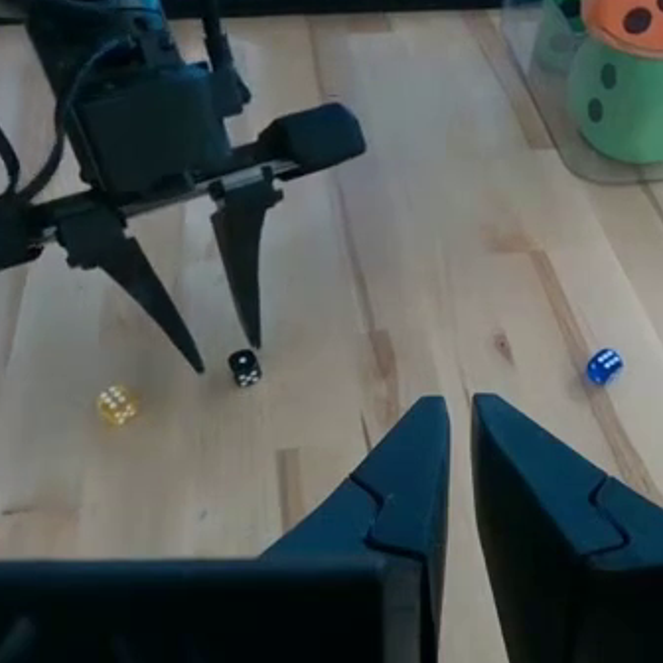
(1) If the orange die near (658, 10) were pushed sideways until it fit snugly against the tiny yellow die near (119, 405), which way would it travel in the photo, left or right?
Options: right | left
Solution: left
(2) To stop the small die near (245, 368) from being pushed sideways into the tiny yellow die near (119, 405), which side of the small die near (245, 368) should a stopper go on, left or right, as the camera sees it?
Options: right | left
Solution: left
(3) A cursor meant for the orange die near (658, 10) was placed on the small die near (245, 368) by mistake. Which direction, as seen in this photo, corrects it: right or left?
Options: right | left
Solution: right
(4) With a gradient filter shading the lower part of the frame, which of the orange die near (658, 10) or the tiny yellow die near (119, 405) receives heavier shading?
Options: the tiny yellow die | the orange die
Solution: the tiny yellow die
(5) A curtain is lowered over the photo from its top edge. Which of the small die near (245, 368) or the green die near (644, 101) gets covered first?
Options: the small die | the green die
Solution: the green die
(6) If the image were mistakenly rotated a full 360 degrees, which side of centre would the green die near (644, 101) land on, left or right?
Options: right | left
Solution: right
